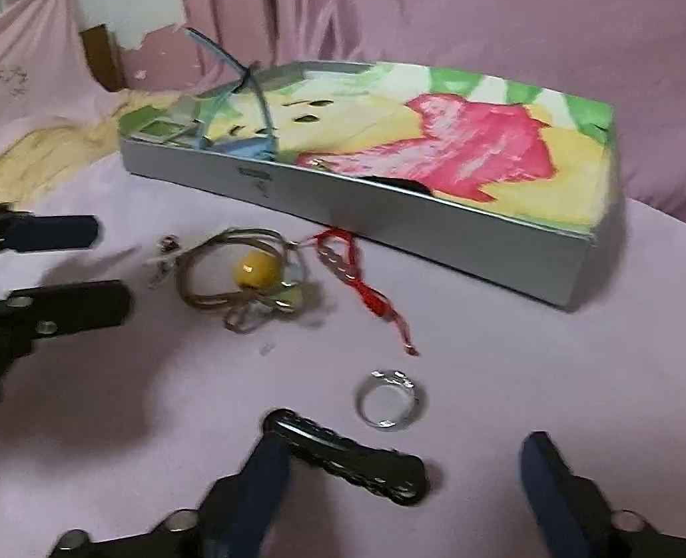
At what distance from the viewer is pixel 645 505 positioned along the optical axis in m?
0.091

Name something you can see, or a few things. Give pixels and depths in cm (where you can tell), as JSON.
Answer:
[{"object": "black hair clip", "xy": [351, 465], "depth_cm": 11.1}, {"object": "pink table", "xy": [665, 417], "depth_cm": 11.4}, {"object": "silver ring", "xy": [391, 402]}]

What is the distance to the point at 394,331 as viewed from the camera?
157 mm

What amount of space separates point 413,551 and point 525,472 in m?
0.039

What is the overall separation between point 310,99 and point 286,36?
0.870 m

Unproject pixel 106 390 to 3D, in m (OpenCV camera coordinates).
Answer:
(-0.098, 0.041, 0.144)

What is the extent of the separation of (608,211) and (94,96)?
2533mm

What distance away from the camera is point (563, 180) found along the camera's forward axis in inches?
9.61

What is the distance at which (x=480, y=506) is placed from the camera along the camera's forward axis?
0.102 m

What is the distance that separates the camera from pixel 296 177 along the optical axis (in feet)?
0.633

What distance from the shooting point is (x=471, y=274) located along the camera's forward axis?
0.179m

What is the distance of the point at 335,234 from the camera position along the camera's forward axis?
0.203m

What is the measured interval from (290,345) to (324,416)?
0.034 m

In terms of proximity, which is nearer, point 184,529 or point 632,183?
point 184,529

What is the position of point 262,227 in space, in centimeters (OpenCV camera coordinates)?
(-4.4, -2.8, 21.6)

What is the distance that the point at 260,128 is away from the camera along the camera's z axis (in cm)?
33.7

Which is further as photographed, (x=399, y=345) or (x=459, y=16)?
(x=459, y=16)

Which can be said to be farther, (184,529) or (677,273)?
(677,273)
